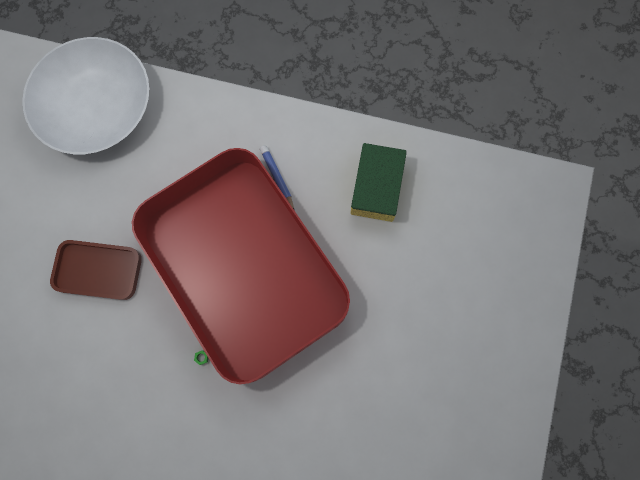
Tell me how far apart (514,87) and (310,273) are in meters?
1.276

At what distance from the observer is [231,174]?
739mm

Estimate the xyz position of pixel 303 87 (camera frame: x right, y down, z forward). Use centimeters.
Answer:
(-5.2, -48.5, 170.8)

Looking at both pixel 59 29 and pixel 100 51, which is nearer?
pixel 100 51

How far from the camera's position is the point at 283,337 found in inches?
27.17

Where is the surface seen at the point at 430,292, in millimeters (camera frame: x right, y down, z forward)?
(144, 68, 700)

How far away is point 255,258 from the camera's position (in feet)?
2.340

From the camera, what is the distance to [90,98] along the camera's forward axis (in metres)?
0.768

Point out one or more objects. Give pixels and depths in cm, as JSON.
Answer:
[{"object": "tray", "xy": [96, 270], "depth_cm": 71.5}, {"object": "sponge", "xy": [378, 182], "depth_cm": 69.5}]

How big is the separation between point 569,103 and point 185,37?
1242 millimetres

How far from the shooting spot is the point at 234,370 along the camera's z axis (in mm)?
683

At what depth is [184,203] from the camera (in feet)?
2.402

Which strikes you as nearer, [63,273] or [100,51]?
[63,273]

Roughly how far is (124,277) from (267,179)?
0.755 feet

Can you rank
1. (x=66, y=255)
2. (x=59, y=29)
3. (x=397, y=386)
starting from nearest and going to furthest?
1. (x=397, y=386)
2. (x=66, y=255)
3. (x=59, y=29)

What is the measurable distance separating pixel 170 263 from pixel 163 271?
0.021m

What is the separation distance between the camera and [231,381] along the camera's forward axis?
24.97 inches

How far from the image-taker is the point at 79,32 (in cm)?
177.2
